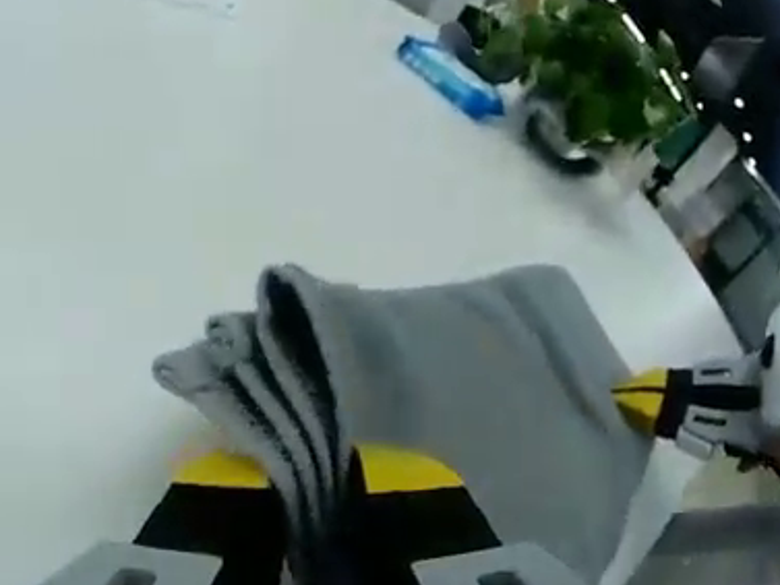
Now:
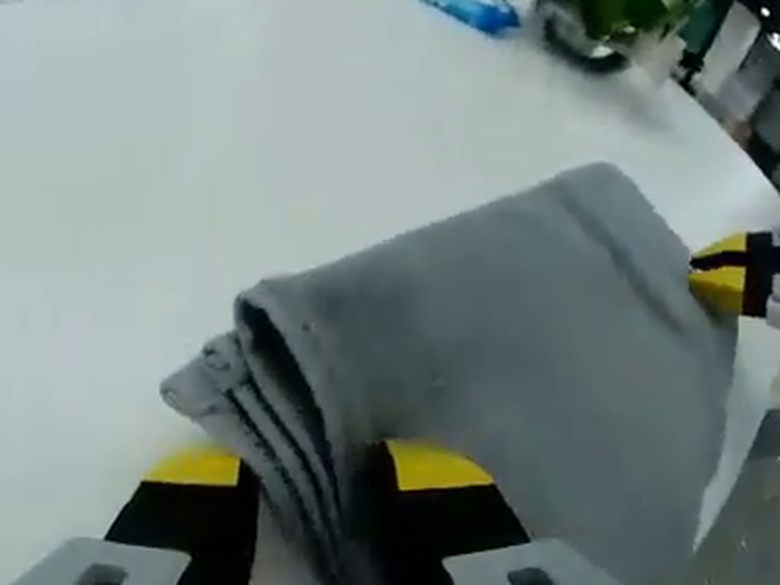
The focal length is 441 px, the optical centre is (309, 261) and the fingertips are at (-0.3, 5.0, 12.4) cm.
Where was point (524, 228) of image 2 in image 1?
[473, 313]
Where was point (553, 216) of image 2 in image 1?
[499, 307]
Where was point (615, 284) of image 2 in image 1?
[549, 380]
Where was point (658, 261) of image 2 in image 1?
[591, 366]
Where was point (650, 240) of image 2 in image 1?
[587, 346]
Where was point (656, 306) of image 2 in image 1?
[585, 406]
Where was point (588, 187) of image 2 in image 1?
[537, 286]
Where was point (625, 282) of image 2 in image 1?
[558, 381]
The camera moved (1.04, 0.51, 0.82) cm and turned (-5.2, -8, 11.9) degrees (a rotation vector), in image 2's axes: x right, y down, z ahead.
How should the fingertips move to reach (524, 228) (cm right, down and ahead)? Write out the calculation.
Match in image 1: (473, 313)
Lens distortion: too large to triangulate
Depth: about 19.8 cm
Right of the camera: about 10.6 cm
Down from the camera: about -1.6 cm
Offset = (right, down, depth) - fingertips = (10.6, -1.6, 19.8) - (-0.3, 5.0, 12.4) = (10.9, -6.6, 7.4) cm
Would the fingertips close on that exact spot? no
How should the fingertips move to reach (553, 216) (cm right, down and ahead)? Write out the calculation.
Match in image 1: (499, 307)
Lens distortion: too large to triangulate
Depth: about 21.4 cm
Right of the camera: about 13.4 cm
Down from the camera: about -2.5 cm
Offset = (right, down, depth) - fingertips = (13.4, -2.5, 21.4) - (-0.3, 5.0, 12.4) = (13.7, -7.5, 9.0) cm
Would the fingertips close on that exact spot? no
